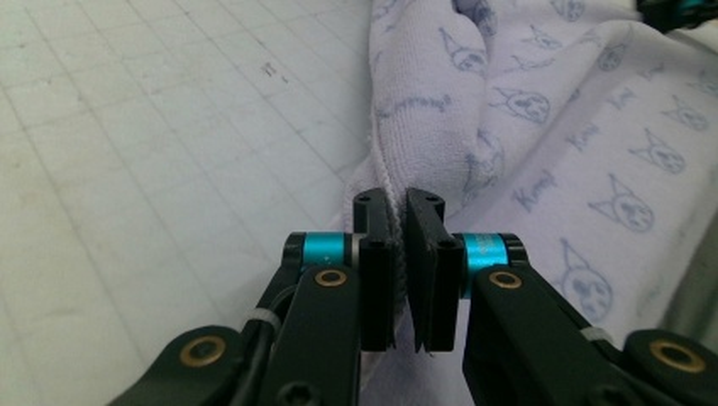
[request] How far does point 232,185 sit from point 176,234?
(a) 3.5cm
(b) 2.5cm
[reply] (b) 2.5cm
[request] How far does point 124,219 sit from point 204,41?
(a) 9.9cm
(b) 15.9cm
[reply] (a) 9.9cm
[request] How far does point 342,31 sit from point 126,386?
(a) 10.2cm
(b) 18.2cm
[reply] (b) 18.2cm
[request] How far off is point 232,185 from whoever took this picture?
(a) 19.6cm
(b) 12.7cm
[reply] (b) 12.7cm
